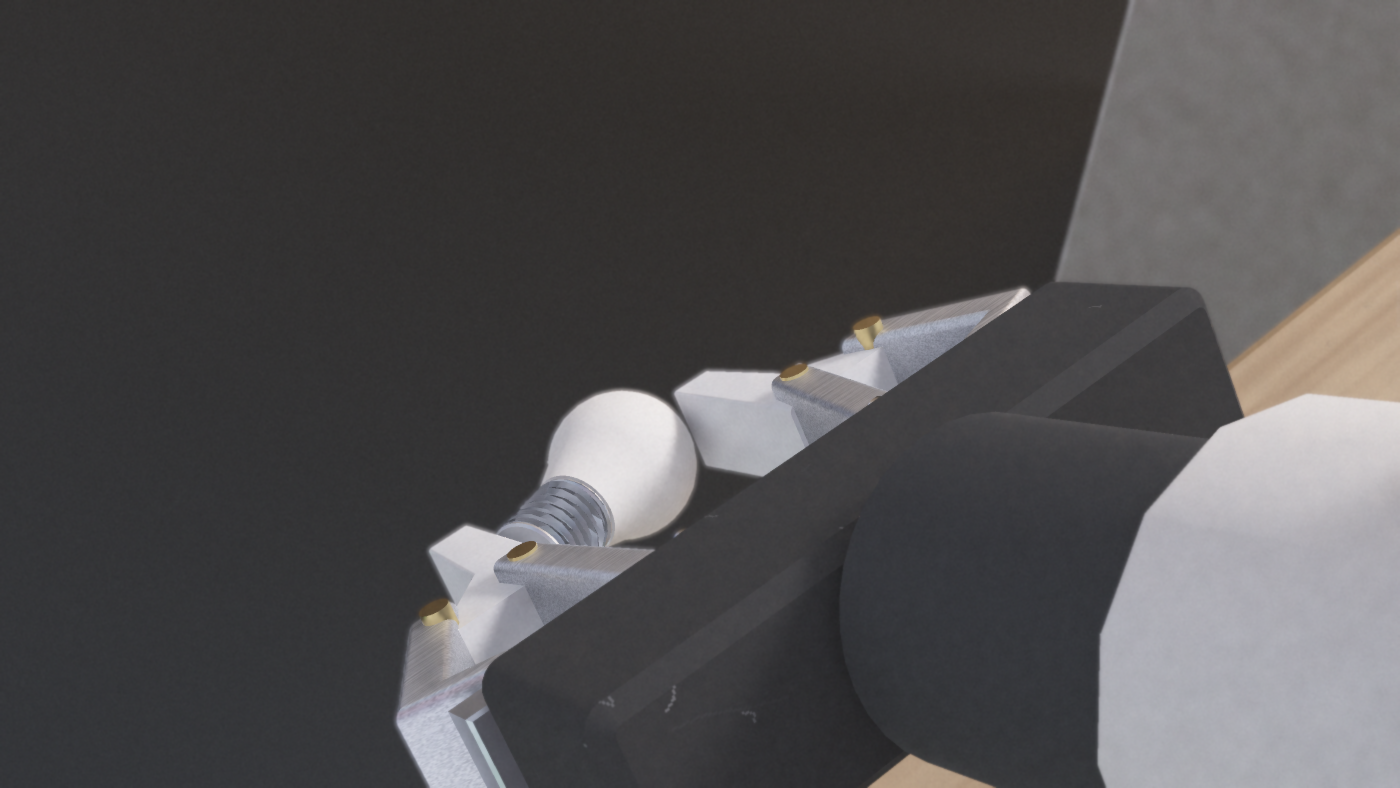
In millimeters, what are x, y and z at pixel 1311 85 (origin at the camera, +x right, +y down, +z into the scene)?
(313, -158, 1056)

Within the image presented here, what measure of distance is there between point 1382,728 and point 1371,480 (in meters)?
0.024

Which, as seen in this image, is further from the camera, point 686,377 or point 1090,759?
point 686,377

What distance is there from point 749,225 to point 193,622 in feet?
1.550

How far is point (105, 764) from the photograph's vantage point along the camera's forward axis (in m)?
1.273

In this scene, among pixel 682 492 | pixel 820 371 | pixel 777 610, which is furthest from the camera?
pixel 682 492

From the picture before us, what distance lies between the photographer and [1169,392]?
0.261 metres

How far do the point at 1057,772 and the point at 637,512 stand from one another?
4.87 inches

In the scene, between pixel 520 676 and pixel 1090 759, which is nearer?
pixel 1090 759

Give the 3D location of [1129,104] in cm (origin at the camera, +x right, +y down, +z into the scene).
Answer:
(23.5, -15.8, 112.7)

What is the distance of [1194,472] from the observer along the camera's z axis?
7.53 inches

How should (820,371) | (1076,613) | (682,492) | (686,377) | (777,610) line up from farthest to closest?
(686,377)
(682,492)
(820,371)
(777,610)
(1076,613)

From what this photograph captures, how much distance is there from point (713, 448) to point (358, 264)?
3.787ft

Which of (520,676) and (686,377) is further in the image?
(686,377)

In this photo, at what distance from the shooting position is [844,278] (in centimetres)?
144.7

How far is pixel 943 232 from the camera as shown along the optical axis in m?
1.466

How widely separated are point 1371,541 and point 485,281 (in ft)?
4.257

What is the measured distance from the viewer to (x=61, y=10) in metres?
1.571

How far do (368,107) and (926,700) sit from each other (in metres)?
1.352

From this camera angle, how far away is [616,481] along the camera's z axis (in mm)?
318

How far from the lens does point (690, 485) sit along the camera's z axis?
32.8 cm

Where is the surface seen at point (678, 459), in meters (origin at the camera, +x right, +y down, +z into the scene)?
(-0.003, 0.010, 0.324)

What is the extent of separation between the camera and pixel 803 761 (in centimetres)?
23.5
